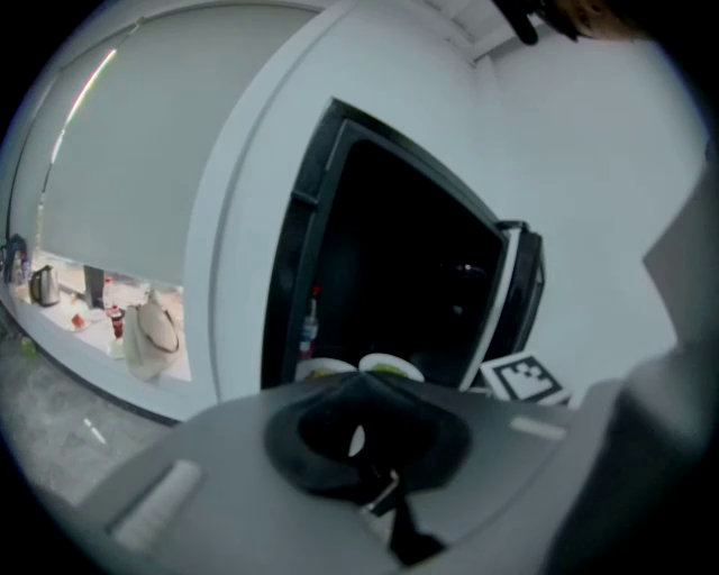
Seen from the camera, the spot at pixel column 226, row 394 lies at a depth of 18.2 in.
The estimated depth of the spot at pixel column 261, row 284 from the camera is 17.7 in.
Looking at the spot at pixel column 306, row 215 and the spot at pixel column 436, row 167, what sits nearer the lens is the spot at pixel column 306, row 215.
